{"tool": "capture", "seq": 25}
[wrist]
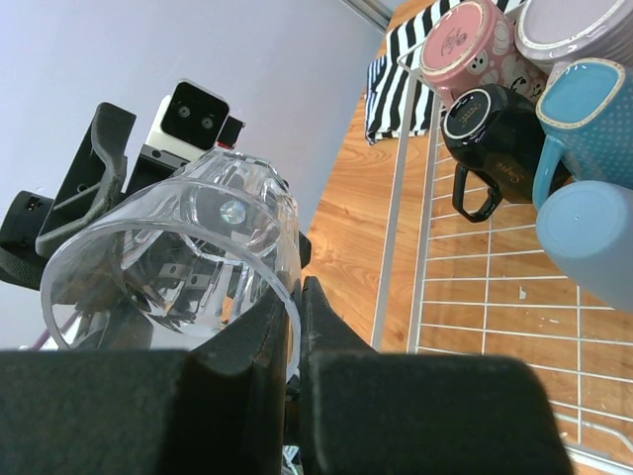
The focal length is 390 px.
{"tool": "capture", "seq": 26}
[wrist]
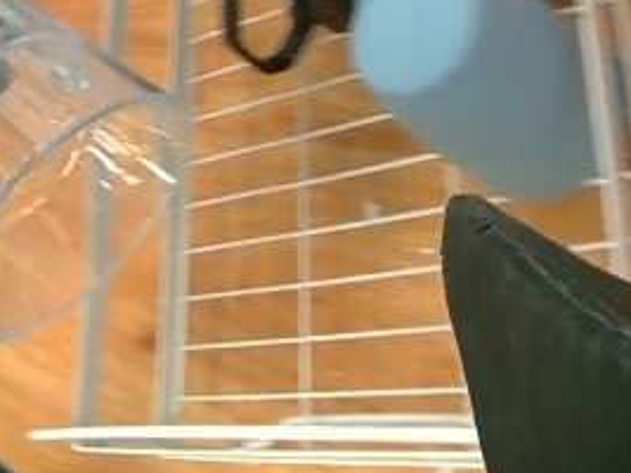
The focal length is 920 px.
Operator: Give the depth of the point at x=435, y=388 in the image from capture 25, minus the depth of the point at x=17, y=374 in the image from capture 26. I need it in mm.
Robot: -619
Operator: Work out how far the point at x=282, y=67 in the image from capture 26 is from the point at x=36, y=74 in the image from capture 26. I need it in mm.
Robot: 264
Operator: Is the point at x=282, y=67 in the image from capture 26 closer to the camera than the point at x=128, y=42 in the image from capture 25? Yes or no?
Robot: Yes
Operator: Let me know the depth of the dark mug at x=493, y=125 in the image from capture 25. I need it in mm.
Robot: 312
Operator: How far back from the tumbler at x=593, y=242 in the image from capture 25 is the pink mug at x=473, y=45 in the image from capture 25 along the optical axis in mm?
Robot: 120
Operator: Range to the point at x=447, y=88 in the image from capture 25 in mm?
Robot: 379
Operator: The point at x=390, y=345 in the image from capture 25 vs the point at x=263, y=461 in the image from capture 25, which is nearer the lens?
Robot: point at x=263, y=461 in the image from capture 25
